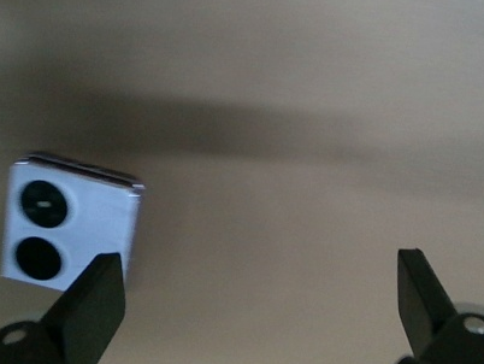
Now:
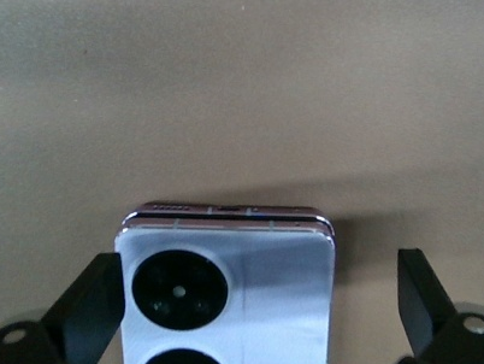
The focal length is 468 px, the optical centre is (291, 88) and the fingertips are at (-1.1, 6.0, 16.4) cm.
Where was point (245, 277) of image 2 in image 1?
[82, 206]
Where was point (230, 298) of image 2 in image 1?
[72, 215]
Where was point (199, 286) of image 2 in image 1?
[55, 203]
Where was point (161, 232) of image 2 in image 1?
[40, 169]
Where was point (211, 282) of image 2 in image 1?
[62, 203]
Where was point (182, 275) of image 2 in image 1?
[47, 196]
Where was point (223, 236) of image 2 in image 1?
[75, 180]
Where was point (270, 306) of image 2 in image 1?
[93, 225]
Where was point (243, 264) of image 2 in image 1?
[83, 198]
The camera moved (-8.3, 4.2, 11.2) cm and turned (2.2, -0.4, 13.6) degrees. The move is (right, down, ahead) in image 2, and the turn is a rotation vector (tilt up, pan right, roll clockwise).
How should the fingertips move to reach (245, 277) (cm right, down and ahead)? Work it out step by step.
Same point in image 1: (82, 206)
Lens distortion: small
Without the rotation = (82, 206) rotated by (-2.2, 0.4, -13.6) degrees = (119, 271)
Parallax in x = 119 - 245 = -126 px
Pixels from centre = 119 - 291 = -172 px
Depth = (focal length · move right - pixels from centre · move ahead) / parallax = (468 · (-8.3) - (-172) · 11.2) / (-126) = (-3884.4 - (-1926.4)) / (-126) = -1958 / (-126) = 15.5 cm
Right of the camera = (x - centre x) · depth / focal length = (245 - 291) · 15.5 / 468 = -1.5 cm
Down from the camera = (y - centre y) · depth / focal length = (277 - 88) · 15.5 / 468 = 6.3 cm
From the fingertips = (right, down, depth) - fingertips = (-1.5, 6.3, 15.5) - (-1.1, 6.0, 16.4) = (-0.4, 0.3, -0.9) cm
Is that point where the fingertips would close? yes
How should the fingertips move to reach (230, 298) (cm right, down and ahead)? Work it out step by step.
Same point in image 1: (72, 215)
Lens distortion: small
Without the rotation = (72, 215) rotated by (-2.2, 0.4, -13.6) degrees = (112, 282)
Parallax in x = 112 - 230 = -118 px
Pixels from centre = 112 - 291 = -179 px
Depth = (focal length · move right - pixels from centre · move ahead) / parallax = (468 · (-8.3) - (-179) · 11.2) / (-118) = (-3884.4 - (-2004.8)) / (-118) = -1879.6 / (-118) = 15.9 cm
Right of the camera = (x - centre x) · depth / focal length = (230 - 291) · 15.9 / 468 = -2.1 cm
Down from the camera = (y - centre y) · depth / focal length = (298 - 88) · 15.9 / 468 = 7.1 cm
From the fingertips = (right, down, depth) - fingertips = (-2.1, 7.1, 15.9) - (-1.1, 6.0, 16.4) = (-1.0, 1.1, -0.5) cm
Is that point where the fingertips would close? maybe
